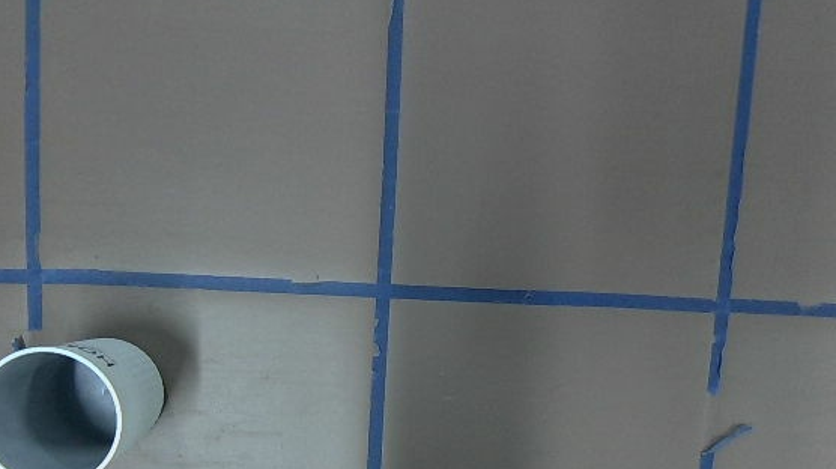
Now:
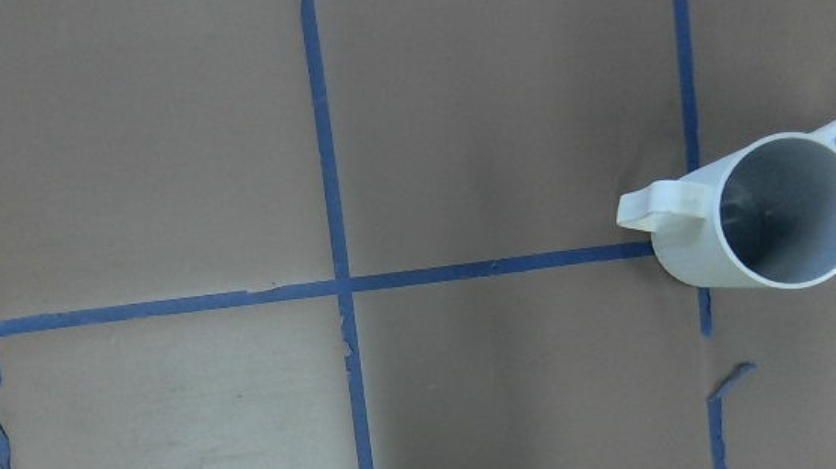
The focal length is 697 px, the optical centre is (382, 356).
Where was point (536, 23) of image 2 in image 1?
[606, 74]
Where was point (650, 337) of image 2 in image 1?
[659, 386]
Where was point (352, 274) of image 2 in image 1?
[393, 281]
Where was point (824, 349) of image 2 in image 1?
[816, 424]
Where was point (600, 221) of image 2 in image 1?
[632, 271]
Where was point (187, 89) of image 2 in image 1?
[266, 78]
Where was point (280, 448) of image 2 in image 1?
[296, 433]
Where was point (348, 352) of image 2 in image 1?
[376, 353]
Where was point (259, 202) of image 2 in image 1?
[316, 197]
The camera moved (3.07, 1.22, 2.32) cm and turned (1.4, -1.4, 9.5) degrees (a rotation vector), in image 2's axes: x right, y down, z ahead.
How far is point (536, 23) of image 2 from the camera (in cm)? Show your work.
In image 1: (606, 74)
Lens distortion: small
Corrected for the turn = (606, 74) rotated by (-1.4, 1.4, -9.5) degrees = (574, 57)
Shift in x = 574 − 536 = 38 px
Pixels from centre = 574 − 382 = 192 px
Depth = (focal length × move right − pixels from centre × move ahead) / shift = (697 × 3.07 − 192 × 2.32) / 38 = (2139.79 − 445.44) / 38 = 1694.35 / 38 = 44.6 cm
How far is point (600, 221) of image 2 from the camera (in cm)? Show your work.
In image 1: (632, 271)
Lens distortion: small
Corrected for the turn = (632, 271) rotated by (-1.4, 1.4, -9.5) degrees = (634, 246)
Shift in x = 634 − 600 = 34 px
Pixels from centre = 634 − 382 = 252 px
Depth = (focal length × move right − pixels from centre × move ahead) / shift = (697 × 3.07 − 252 × 2.32) / 34 = (2139.79 − 584.64) / 34 = 1555.15 / 34 = 45.7 cm
